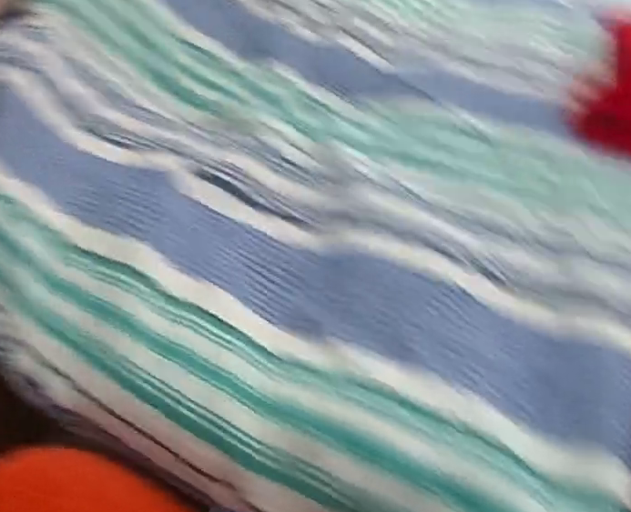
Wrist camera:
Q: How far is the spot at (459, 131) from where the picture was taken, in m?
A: 0.337 metres
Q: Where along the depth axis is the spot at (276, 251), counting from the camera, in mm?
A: 279 millimetres
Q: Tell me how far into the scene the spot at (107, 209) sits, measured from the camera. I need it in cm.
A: 31.4 centimetres
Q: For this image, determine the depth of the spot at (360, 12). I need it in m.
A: 0.466 metres
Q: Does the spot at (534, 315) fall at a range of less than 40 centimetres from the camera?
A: yes
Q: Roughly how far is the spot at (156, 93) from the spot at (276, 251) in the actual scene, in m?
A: 0.206 metres
